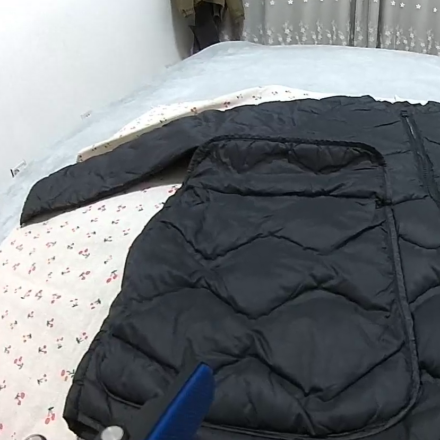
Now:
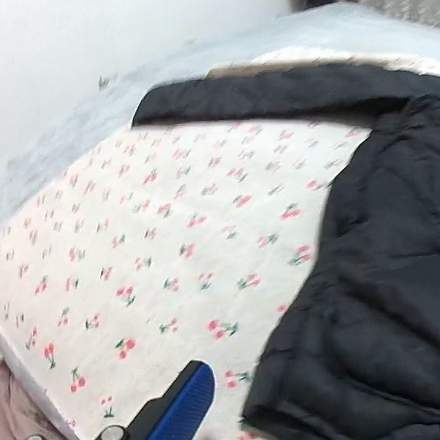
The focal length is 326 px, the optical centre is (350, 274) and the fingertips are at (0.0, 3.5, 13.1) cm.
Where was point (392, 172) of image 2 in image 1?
[167, 224]
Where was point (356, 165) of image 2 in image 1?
[147, 225]
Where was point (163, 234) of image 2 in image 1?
[37, 314]
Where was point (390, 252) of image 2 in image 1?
[141, 296]
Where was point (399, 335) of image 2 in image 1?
[138, 359]
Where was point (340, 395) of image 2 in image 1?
[106, 407]
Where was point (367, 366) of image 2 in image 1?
[118, 385]
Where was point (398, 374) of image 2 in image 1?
[137, 389]
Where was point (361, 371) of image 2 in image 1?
[115, 388]
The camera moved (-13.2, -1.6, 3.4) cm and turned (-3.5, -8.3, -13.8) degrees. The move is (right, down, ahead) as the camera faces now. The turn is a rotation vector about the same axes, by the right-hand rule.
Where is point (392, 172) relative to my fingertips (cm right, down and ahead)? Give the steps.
In image 1: (167, 224)
Lens distortion: too large to triangulate
Estimated depth ~ 22.3 cm
Right of the camera ~ 3.0 cm
Down from the camera ~ -7.2 cm
From the fingertips = (right, down, depth) - fingertips = (3.0, -7.2, 22.3) - (0.0, 3.5, 13.1) = (3.0, -10.7, 9.2) cm
If I closed now, would that point be between the fingertips? no
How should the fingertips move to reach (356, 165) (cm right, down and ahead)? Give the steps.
In image 1: (147, 225)
Lens distortion: too large to triangulate
Estimated depth ~ 23.3 cm
Right of the camera ~ 0.5 cm
Down from the camera ~ -8.1 cm
From the fingertips = (right, down, depth) - fingertips = (0.5, -8.1, 23.3) - (0.0, 3.5, 13.1) = (0.5, -11.6, 10.2) cm
If I closed now, would that point be between the fingertips? no
